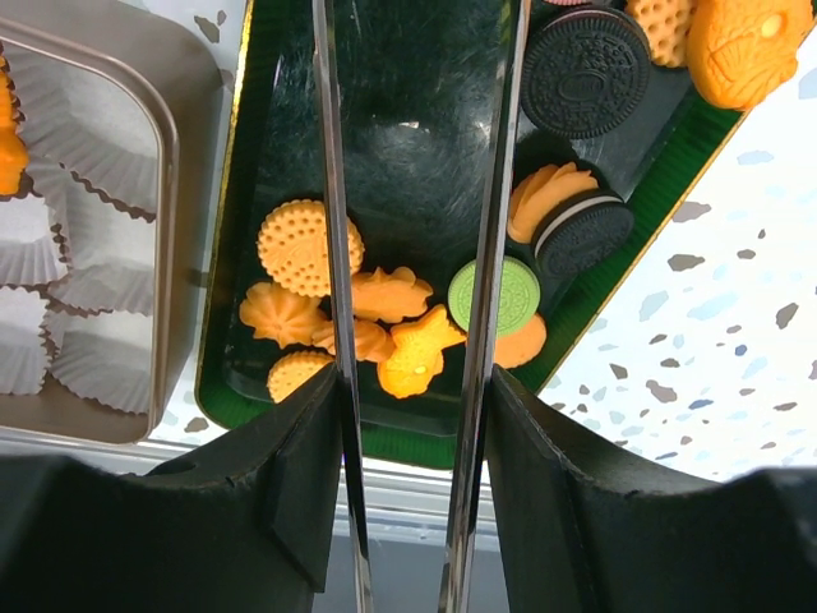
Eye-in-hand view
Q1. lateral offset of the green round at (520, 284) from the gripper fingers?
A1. For the green round at (520, 284): 50 millimetres to the right.

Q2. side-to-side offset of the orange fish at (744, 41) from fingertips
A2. Probably 107 millimetres to the right.

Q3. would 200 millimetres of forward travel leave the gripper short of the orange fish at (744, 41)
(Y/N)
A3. N.

